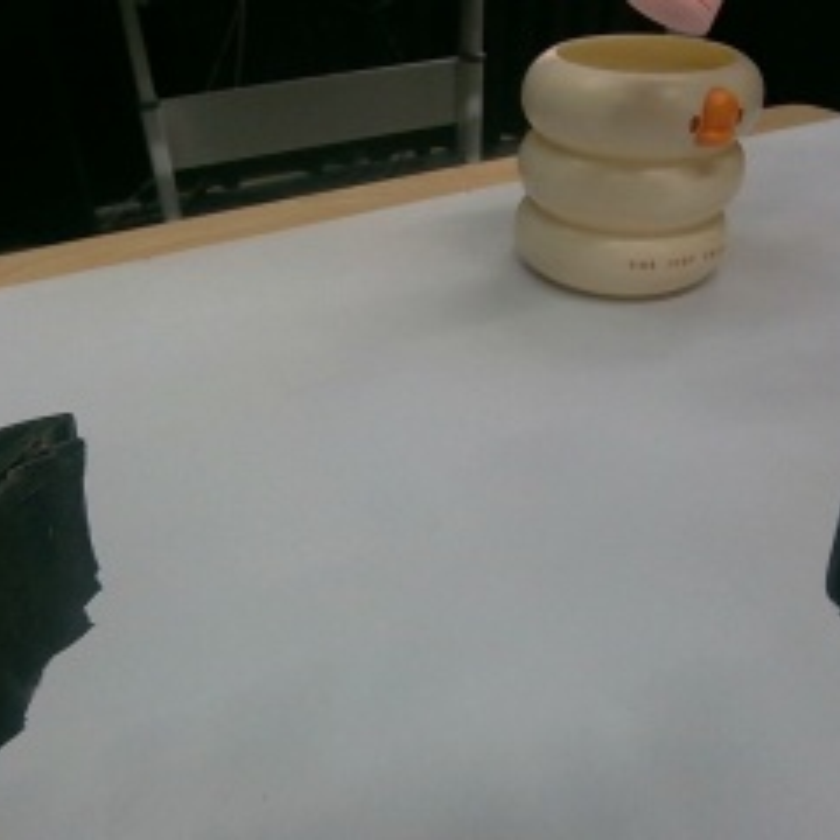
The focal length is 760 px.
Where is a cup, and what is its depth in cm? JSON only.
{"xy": [642, 103], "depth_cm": 29.9}
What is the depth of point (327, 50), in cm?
183.3
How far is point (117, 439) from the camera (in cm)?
28.0
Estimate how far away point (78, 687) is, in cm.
19.6
